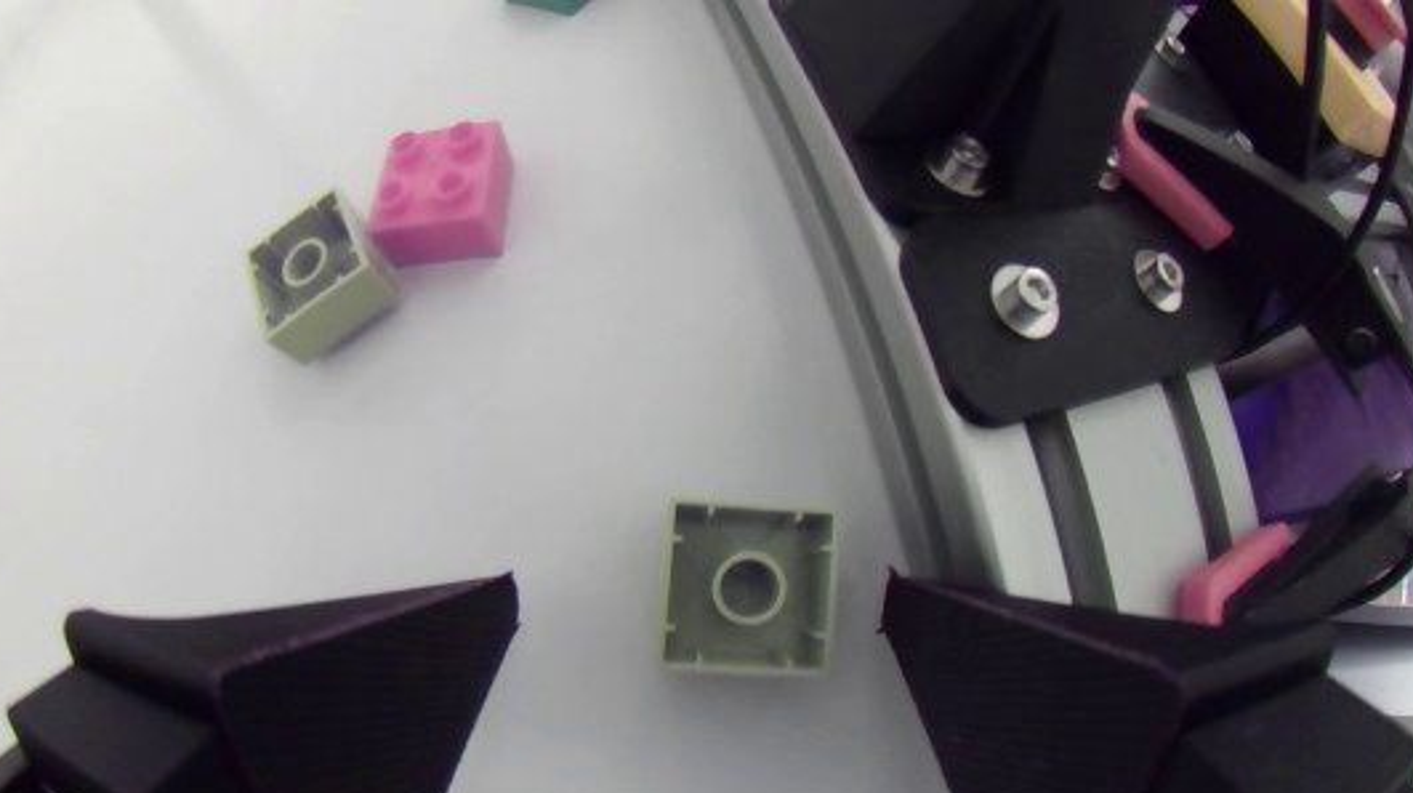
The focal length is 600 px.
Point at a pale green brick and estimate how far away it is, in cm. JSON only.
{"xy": [746, 586], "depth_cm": 11.4}
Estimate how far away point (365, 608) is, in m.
0.067
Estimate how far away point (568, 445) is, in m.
0.133
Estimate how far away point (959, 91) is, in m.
0.090
